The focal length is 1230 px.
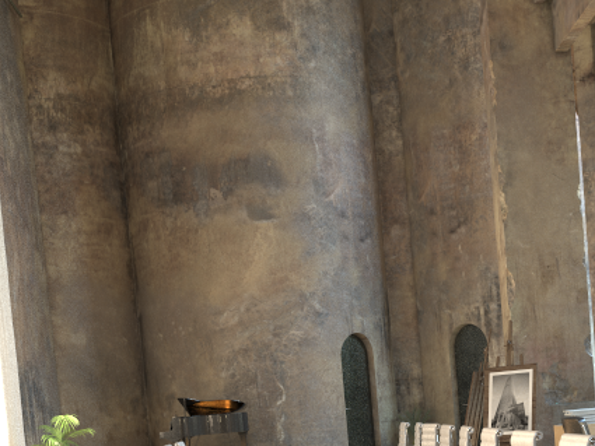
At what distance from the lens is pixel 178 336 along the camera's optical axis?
77.7 feet

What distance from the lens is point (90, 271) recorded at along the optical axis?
24.0 m

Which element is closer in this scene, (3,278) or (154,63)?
(3,278)

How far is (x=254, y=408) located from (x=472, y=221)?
216 inches

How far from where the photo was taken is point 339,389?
23.3 metres

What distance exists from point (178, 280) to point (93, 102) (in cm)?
385

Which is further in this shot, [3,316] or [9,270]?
[9,270]

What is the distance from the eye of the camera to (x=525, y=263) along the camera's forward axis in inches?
663

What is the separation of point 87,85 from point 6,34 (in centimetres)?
242

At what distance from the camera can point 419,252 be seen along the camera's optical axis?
985 inches

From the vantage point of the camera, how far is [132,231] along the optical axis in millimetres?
25070

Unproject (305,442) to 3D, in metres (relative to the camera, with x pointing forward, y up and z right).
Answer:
(22.89, -4.06, 0.14)

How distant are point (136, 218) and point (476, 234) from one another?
21.7 feet

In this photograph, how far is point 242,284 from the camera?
76.4ft

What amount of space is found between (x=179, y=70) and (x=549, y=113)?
8.99m

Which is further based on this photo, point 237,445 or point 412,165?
point 412,165

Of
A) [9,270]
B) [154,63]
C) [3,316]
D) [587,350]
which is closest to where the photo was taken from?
[587,350]

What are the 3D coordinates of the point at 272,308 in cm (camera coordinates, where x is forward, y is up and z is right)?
(2321, -157, -47)

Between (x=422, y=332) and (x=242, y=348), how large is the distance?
13.0 feet

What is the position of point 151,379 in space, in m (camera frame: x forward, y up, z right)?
(24.36, -3.05, -2.88)

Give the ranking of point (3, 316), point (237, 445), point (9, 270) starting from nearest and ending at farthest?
point (3, 316) < point (9, 270) < point (237, 445)

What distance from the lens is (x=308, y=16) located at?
24401mm

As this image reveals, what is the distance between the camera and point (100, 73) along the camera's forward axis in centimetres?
2525
